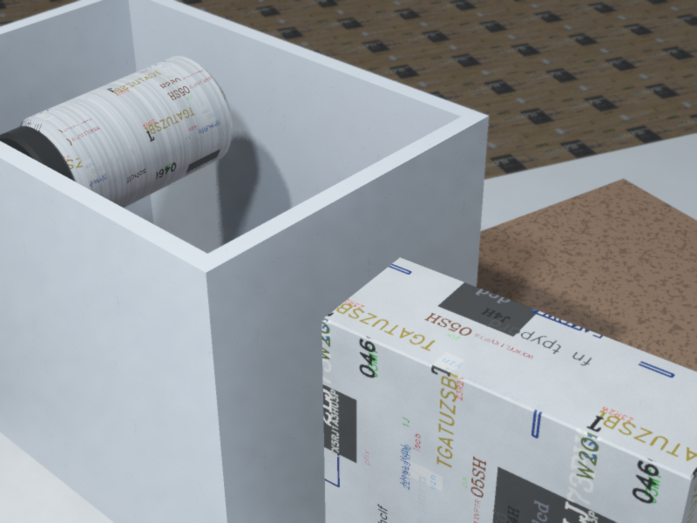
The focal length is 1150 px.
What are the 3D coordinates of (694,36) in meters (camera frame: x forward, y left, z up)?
(3.647, -1.102, 0.717)

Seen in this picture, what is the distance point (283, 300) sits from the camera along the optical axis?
531 millimetres

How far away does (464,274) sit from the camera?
651mm

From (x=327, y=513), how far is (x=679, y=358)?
11.88 inches

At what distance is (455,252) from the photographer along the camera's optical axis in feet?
2.079

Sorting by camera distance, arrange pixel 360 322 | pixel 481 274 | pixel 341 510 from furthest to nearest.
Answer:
pixel 481 274 > pixel 341 510 > pixel 360 322

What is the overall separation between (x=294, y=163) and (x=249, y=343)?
0.714 ft

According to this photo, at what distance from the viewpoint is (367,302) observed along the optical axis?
490mm

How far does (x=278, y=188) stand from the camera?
74.0cm

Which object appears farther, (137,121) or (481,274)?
(481,274)

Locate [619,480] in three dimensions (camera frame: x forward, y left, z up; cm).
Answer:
(42.2, -10.0, -8.1)

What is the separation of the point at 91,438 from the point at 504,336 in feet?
0.889

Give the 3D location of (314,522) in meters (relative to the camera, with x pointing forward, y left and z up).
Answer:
(0.628, 0.019, -0.143)

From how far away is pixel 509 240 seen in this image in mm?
858

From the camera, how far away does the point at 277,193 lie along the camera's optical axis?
743 mm

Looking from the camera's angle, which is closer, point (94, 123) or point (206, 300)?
point (206, 300)

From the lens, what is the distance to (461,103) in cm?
324.2

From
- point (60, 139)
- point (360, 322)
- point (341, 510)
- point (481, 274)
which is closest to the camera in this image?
point (360, 322)

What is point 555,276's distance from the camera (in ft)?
2.681

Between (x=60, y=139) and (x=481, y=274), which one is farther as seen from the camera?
(x=481, y=274)

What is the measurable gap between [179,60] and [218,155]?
0.060 m

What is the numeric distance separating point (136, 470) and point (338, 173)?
213 mm

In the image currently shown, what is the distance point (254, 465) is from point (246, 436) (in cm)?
2.3
